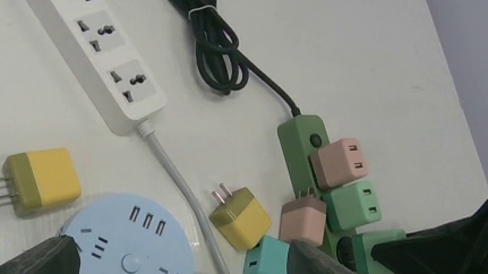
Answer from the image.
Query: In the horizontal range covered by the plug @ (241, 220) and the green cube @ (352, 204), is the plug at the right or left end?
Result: Left
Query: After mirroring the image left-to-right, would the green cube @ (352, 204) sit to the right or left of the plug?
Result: Left
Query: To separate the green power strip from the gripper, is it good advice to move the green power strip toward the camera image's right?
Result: Yes
